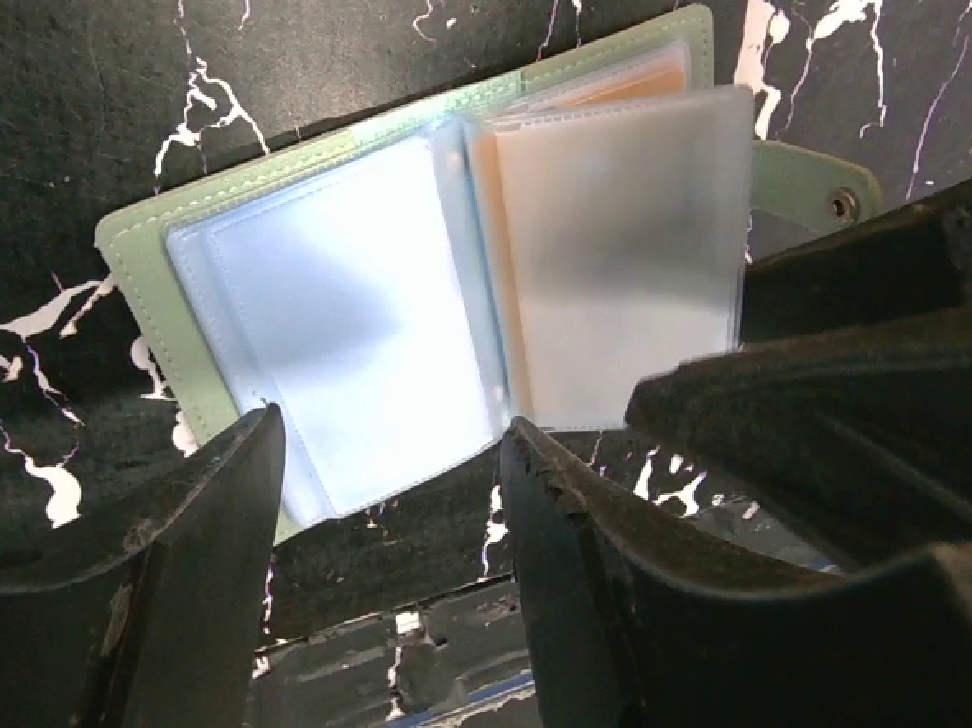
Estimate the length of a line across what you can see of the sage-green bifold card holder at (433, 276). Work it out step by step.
True size ≈ 17.0 cm
Edges: (173, 387), (818, 155)
Size in pixels = sqrt((818 - 173)^2 + (387 - 155)^2) = 685 px
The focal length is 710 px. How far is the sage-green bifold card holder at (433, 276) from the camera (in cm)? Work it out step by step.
Distance from the camera = focal length * true size / size in pixels = 710 * 17.0 / 685 = 17.6 cm
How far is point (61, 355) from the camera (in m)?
0.158
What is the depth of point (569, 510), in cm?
9.3
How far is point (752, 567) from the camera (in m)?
0.068
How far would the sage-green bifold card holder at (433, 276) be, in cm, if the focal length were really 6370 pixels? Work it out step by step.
Distance from the camera = focal length * true size / size in pixels = 6370 * 17.0 / 685 = 158.1 cm
